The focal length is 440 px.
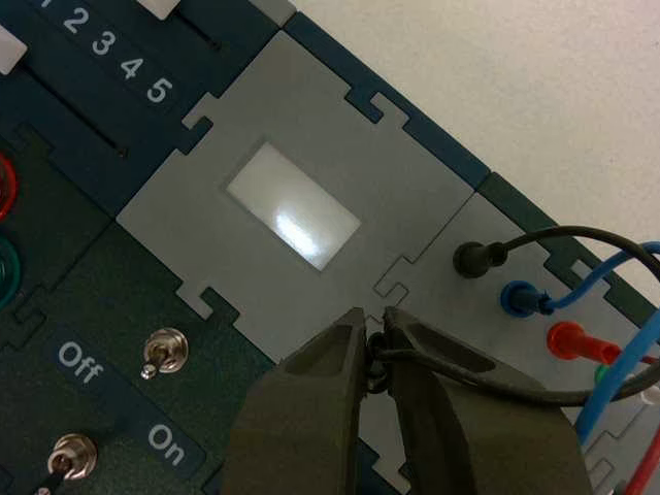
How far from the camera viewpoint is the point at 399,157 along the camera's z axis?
166 mm

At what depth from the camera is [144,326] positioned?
170 millimetres

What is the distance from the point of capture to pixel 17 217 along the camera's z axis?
0.575 ft

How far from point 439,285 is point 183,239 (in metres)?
0.099

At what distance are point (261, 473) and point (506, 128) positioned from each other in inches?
9.34

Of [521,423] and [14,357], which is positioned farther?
[14,357]

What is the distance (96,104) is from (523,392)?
180 millimetres

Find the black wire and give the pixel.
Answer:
[576, 230]

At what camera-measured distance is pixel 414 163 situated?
0.166 metres

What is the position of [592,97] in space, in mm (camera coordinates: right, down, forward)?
(152, -87, 247)

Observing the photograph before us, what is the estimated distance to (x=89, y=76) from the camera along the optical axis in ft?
0.576

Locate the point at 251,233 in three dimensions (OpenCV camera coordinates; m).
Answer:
(-0.030, -0.005, 0.169)

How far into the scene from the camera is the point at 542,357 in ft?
0.522

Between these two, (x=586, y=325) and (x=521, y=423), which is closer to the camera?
(x=521, y=423)

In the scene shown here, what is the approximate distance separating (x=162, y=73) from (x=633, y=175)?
0.823 ft

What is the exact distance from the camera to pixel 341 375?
0.292 ft

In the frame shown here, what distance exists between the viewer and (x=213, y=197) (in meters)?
0.171

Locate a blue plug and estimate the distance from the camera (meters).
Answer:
(520, 299), 0.156 meters

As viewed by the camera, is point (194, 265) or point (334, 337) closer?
point (334, 337)

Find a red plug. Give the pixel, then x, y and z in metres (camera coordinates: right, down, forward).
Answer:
[569, 341], at (0.085, 0.034, 0.151)
